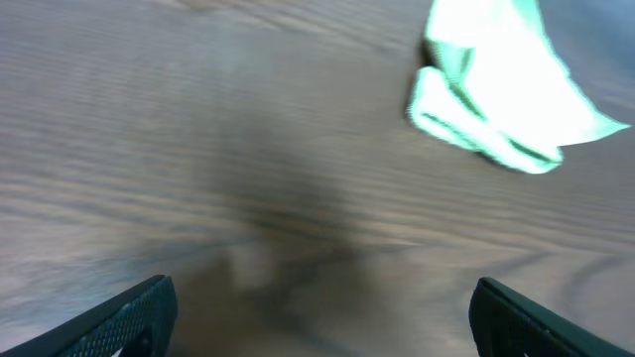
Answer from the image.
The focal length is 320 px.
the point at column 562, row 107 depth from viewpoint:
33.6 cm
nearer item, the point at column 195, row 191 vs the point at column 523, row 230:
The point at column 195, row 191
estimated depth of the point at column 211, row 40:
24.2 cm
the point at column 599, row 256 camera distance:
25.4 cm
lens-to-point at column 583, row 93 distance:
36.4 cm
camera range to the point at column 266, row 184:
20.1 cm
